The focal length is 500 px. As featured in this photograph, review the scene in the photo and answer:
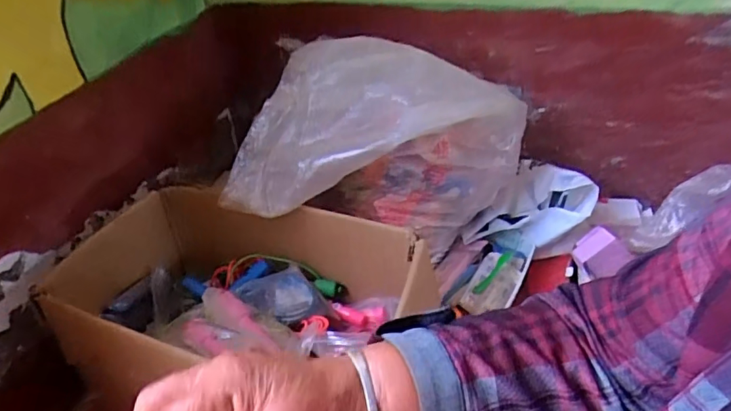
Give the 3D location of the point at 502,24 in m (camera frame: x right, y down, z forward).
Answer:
(0.293, -0.388, 1.086)

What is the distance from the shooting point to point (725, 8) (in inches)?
39.79

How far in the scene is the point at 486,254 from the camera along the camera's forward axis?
1098 mm

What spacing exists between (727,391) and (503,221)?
0.870m

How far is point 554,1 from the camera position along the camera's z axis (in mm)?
1039

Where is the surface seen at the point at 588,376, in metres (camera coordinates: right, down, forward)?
(0.145, 0.111, 0.326)

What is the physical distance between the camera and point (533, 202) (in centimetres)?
110.3

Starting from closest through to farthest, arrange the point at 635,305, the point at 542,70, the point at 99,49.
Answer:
the point at 635,305 < the point at 99,49 < the point at 542,70

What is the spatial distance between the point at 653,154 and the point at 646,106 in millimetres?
127

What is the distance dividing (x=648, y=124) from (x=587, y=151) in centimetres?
13.9

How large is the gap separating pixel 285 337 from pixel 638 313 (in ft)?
1.886

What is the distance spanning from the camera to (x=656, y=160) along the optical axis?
1202 mm

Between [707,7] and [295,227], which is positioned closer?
[295,227]

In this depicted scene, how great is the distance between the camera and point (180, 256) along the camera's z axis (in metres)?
1.053

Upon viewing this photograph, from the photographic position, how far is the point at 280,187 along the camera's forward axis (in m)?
0.893

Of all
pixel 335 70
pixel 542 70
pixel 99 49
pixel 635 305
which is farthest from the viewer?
pixel 542 70

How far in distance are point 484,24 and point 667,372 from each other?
0.950m

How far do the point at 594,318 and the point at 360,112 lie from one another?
60.3 cm

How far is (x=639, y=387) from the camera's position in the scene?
0.321 m

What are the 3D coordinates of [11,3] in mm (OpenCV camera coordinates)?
(-539, -307, 772)

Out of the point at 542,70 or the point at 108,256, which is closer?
the point at 108,256

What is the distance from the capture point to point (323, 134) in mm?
873

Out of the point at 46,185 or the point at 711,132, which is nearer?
the point at 46,185
